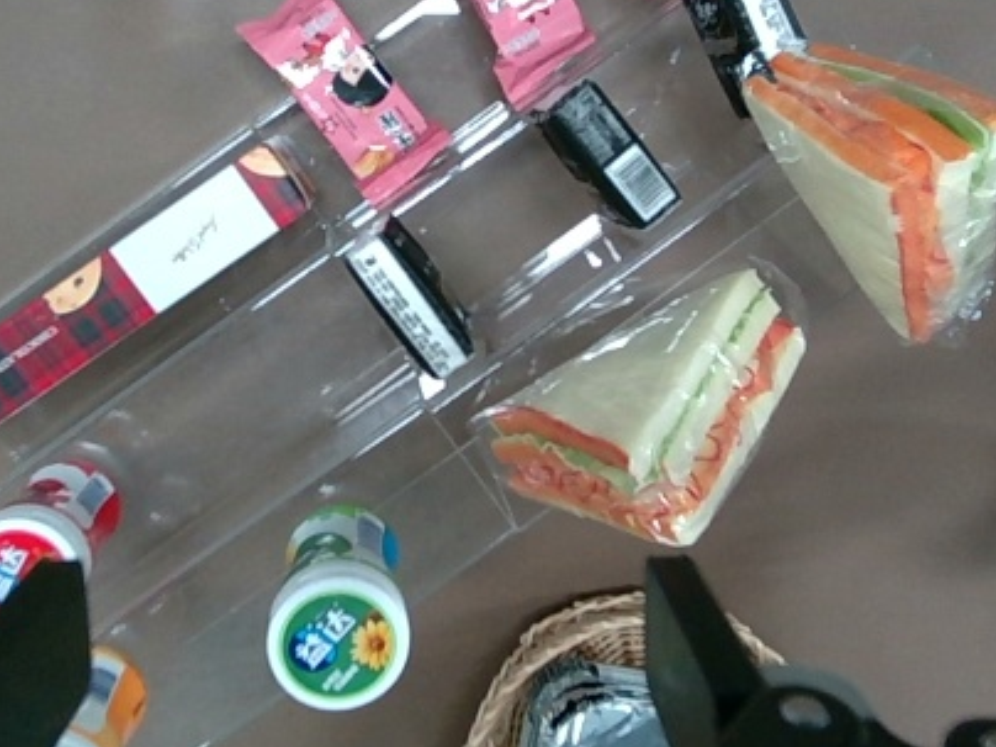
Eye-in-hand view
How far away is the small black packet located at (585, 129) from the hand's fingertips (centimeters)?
31.3 centimeters
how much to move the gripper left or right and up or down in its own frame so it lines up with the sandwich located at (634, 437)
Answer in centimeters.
right: 8.1 centimeters; down: 4.2 centimeters
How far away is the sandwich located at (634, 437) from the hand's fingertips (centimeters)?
20.6 centimeters
